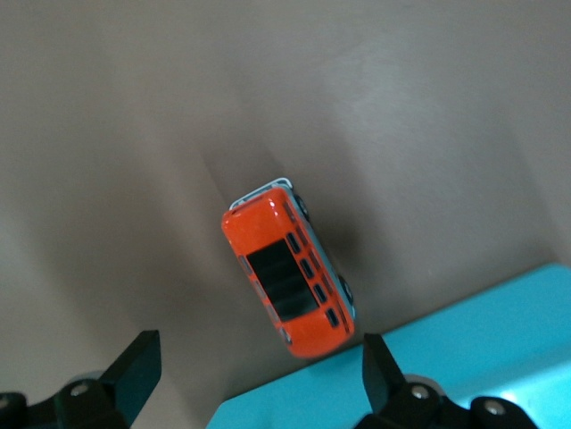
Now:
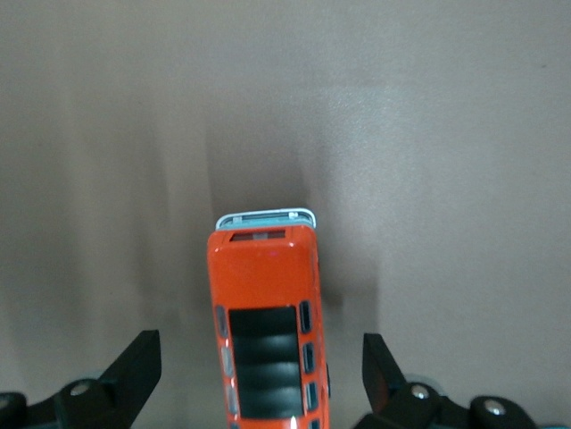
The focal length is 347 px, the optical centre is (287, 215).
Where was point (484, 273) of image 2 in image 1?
[429, 172]
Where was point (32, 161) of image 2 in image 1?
[112, 217]
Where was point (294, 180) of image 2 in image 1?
[269, 162]
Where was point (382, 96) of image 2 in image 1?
[302, 82]
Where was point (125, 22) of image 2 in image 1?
[130, 110]
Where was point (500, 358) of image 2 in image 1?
[470, 230]
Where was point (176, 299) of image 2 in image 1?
[227, 271]
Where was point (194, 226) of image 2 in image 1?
[219, 218]
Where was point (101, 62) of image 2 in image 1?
[126, 140]
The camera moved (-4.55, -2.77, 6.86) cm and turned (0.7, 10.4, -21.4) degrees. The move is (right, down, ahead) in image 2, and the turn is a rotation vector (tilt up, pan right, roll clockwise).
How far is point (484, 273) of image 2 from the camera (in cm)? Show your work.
In image 1: (429, 172)
Lens distortion: small
Without the rotation = (429, 172) rotated by (-0.7, -10.4, 21.4) degrees = (366, 219)
Parallax in x = 366 - 484 = -118 px
Pixels from centre = 366 - 287 = 79 px
Depth = (focal length * move right - pixels from centre * move ahead) / parallax = (347 * (-4.55) - 79 * 6.86) / (-118) = (-1578.85 - 541.94) / (-118) = -2120.79 / (-118) = 18.0 cm
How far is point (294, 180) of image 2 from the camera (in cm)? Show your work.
In image 1: (269, 162)
Lens distortion: small
Without the rotation = (269, 162) rotated by (-0.7, -10.4, 21.4) degrees = (227, 150)
Parallax in x = 227 - 294 = -67 px
Pixels from centre = 227 - 287 = -60 px
Depth = (focal length * move right - pixels from centre * move ahead) / parallax = (347 * (-4.55) - (-60) * 6.86) / (-67) = (-1578.85 - (-411.6)) / (-67) = -1167.25 / (-67) = 17.4 cm
